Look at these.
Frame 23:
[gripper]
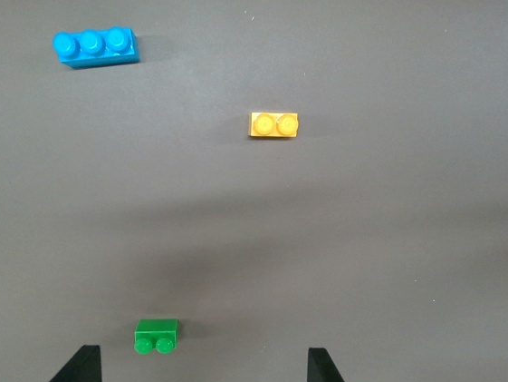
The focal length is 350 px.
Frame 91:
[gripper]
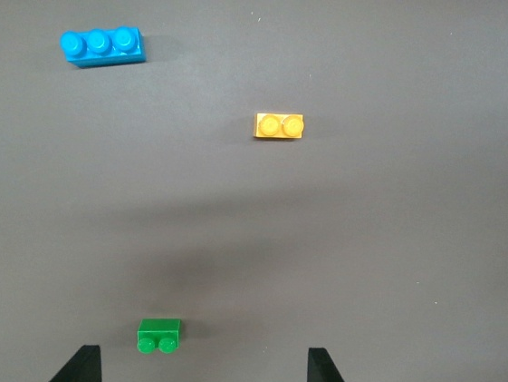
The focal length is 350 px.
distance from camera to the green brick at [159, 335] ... 0.544 metres
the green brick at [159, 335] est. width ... 0.066 metres
